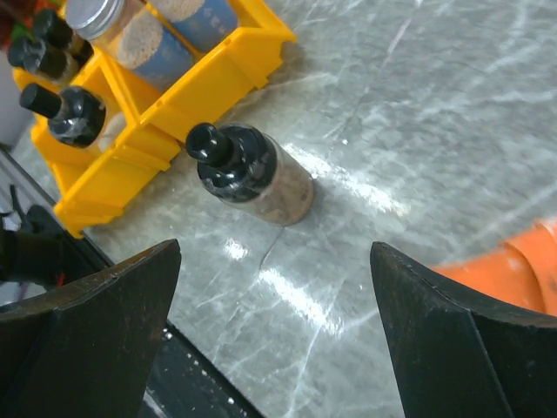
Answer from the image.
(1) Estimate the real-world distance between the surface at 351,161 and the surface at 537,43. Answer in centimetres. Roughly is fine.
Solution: approximately 18 centimetres
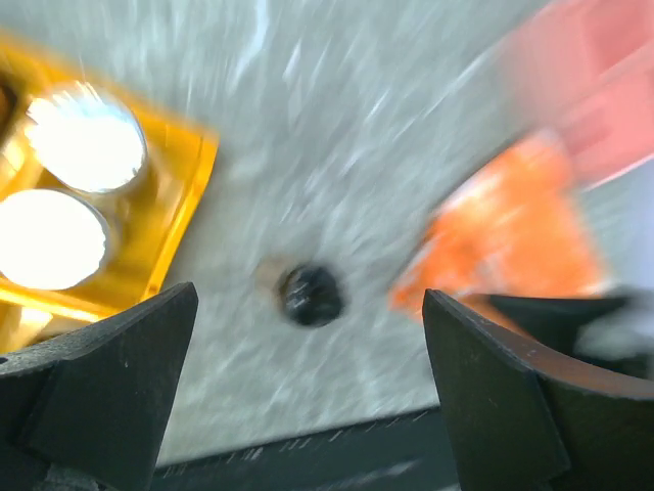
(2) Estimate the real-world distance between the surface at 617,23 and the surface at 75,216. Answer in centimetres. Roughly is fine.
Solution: approximately 71 centimetres
